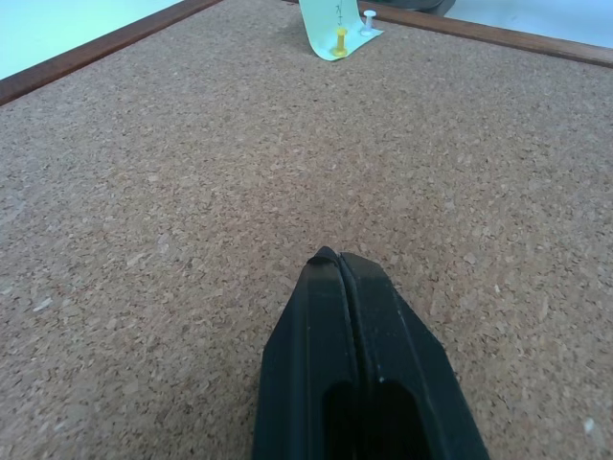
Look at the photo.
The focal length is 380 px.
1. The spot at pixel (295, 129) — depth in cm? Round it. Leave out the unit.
16
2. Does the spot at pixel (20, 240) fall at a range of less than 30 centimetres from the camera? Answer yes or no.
Yes.
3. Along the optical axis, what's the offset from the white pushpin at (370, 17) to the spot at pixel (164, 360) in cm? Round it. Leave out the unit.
-12
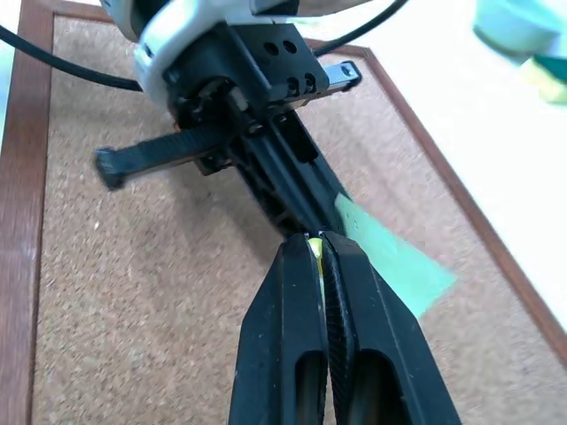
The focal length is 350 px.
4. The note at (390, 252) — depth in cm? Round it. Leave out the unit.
12
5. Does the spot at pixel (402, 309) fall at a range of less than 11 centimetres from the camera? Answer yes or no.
Yes.
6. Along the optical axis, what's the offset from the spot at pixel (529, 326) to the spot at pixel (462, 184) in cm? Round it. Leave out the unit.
6
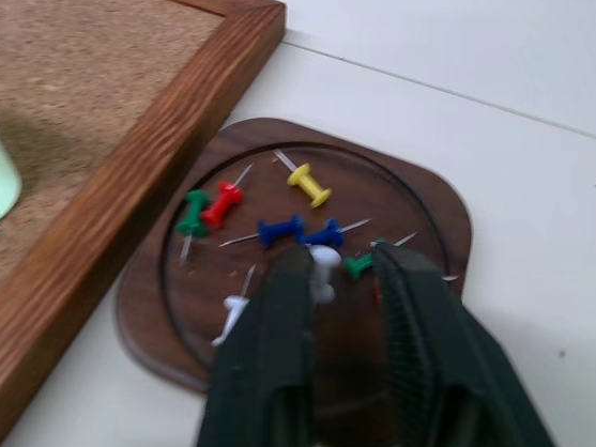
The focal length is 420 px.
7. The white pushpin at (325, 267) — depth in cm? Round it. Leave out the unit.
12
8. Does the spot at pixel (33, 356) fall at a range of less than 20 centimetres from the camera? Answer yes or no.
Yes.
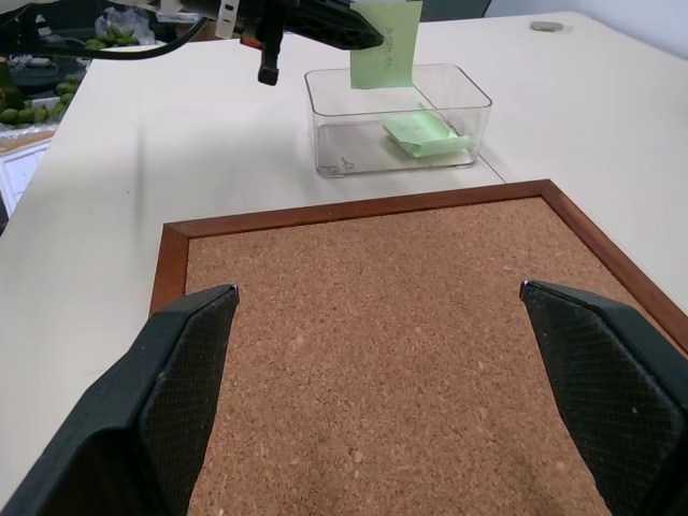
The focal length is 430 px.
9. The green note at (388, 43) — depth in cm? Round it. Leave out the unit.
33
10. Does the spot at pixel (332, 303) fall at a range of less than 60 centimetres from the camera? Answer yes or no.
Yes.
